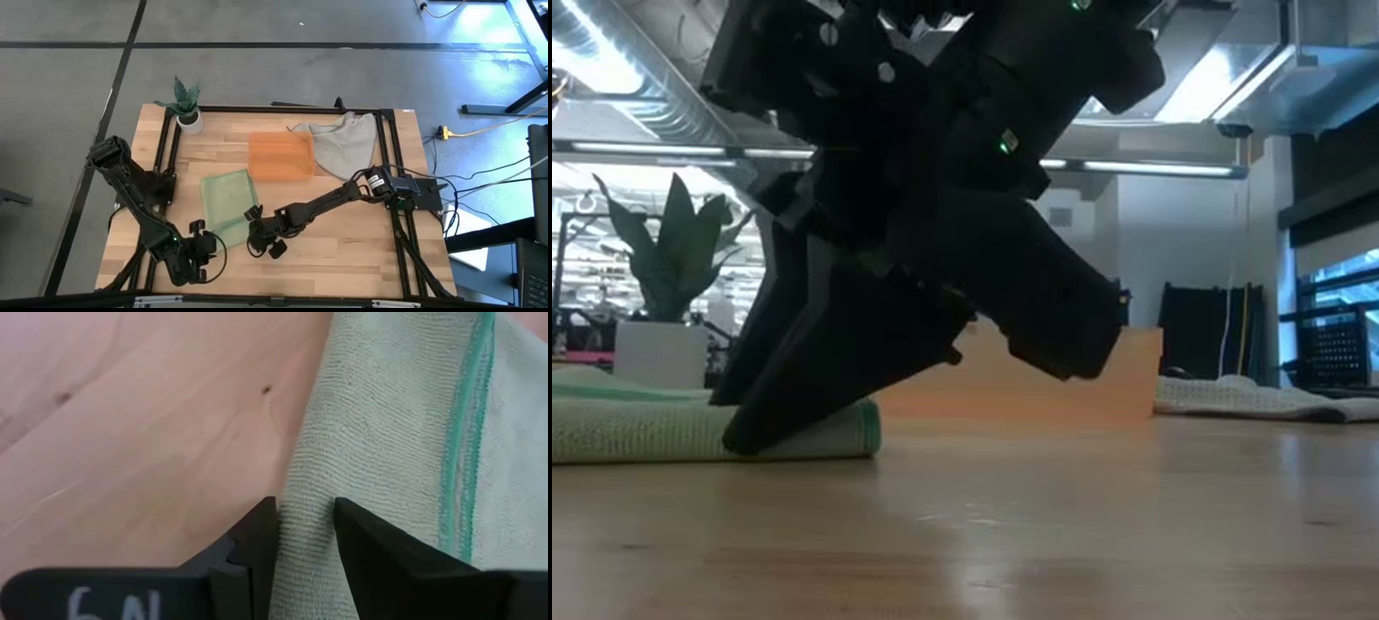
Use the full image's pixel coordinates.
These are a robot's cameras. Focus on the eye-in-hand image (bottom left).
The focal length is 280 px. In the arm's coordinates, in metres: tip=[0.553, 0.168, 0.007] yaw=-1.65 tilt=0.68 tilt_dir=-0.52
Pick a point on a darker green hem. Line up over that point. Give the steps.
Darker green hem: pixel (472, 440)
Going straight down, the gripper lands at: (295, 513)
Gap right in the image: about 0.099 m
Gap up in the image: about 0.040 m
Image right, in the arm's axes = (cos(yaw), sin(yaw)) = (cos(-1.65), sin(-1.65)) = (-0.079, -0.997)
Image up, in the arm's axes = (-sin(yaw), cos(yaw)) = (0.997, -0.079)
Move = gap right * image right + gap up * image up = 0.099 * (-0.079, -0.997) + 0.040 * (0.997, -0.079) = (0.032, -0.102) m
New position = tip + move = (0.553, 0.168) + (0.032, -0.102) = (0.585, 0.066) m
Length of the move = sqrt(0.032^2 + (-0.102)^2) = 0.107 m
Lined up already (within 0.02 m)? 0.107 >= 0.02, so no
